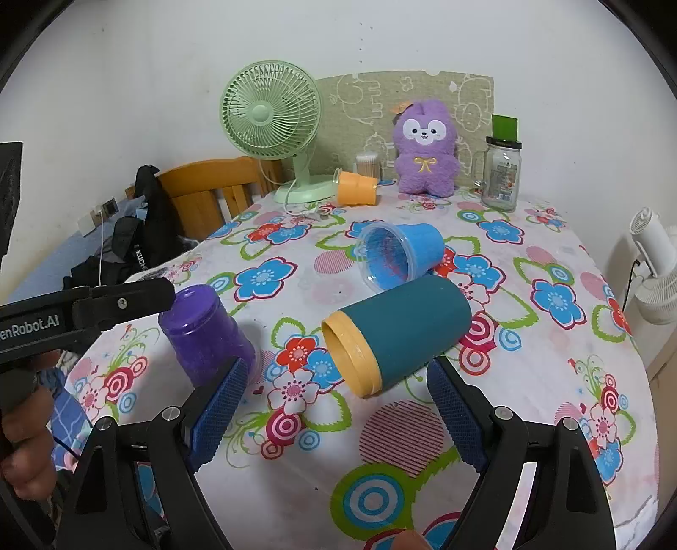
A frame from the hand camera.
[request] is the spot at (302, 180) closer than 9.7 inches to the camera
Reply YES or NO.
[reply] NO.
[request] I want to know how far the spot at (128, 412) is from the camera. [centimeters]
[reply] Roughly 17.7 centimeters.
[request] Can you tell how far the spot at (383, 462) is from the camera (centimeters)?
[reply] Roughly 14.2 centimeters.
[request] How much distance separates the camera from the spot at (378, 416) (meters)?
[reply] Roughly 0.169 meters.
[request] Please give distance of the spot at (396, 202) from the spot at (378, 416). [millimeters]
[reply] Roughly 408 millimeters.
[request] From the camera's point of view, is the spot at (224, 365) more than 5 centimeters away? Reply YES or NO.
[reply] YES.
